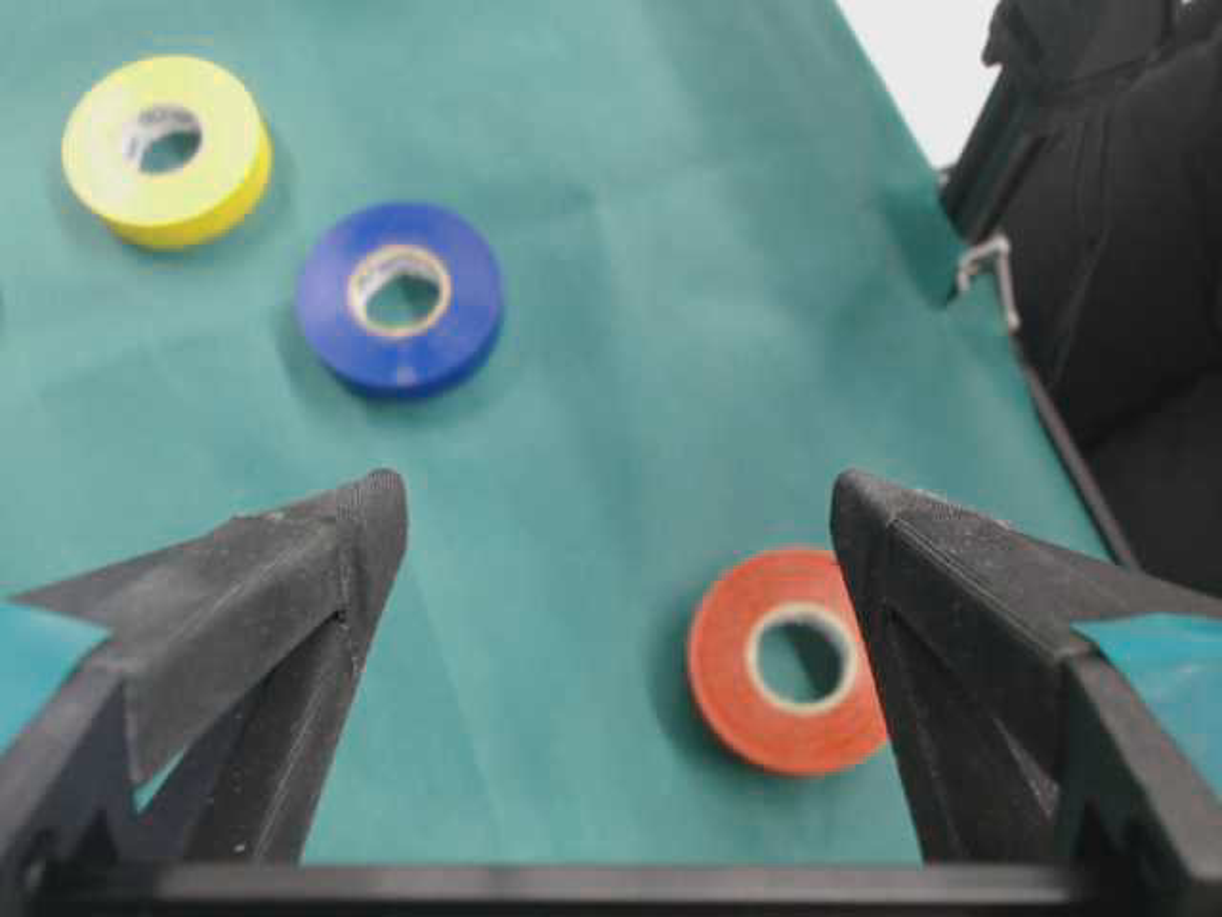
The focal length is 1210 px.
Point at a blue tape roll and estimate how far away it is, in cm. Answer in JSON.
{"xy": [384, 243], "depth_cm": 46.0}
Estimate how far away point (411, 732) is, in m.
0.41
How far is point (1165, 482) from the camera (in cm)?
77.9
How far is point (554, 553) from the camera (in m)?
0.44
